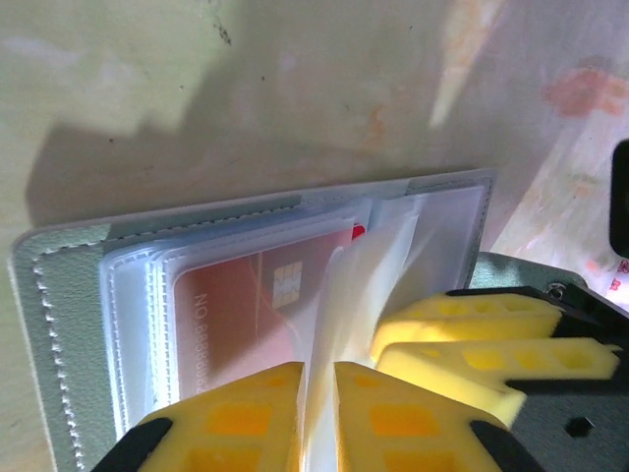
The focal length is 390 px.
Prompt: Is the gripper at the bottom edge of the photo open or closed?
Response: Nearly closed

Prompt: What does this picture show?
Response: Yellow gripper fingers are pinching a clear plastic sleeve in an open card holder that contains a chip card, on a mottled pale surface.

Prompt: Give me the range from the camera to the red card at (246, 305).
Response: 8.6 cm, roughly.

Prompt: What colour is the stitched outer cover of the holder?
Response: Greyish green

